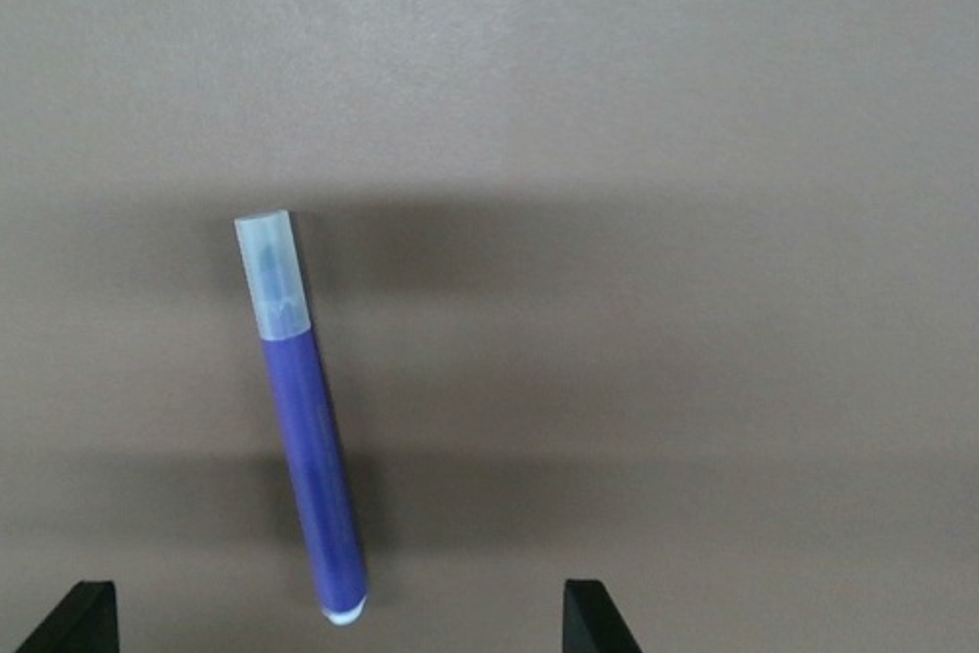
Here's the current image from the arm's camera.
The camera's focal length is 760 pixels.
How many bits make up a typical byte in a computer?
Eight bits
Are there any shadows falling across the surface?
Yes, soft dark shadows stretch across the surface.
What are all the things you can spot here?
I can see a blue-purple marker with a pale cap, a plain grey surface and two dark gripper tips.
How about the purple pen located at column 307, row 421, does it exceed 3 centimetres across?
no
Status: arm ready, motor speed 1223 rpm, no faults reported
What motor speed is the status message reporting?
The reported motor speed is 1223 rpm.
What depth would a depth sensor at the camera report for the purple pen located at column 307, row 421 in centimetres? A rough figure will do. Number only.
22
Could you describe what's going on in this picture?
A blue-purple marker with a pale, see-through cap lies on a plain grey surface, with soft shadows running across it. The dark tips of a gripper poke in at the bottom edge, and nothing else is on the surface.
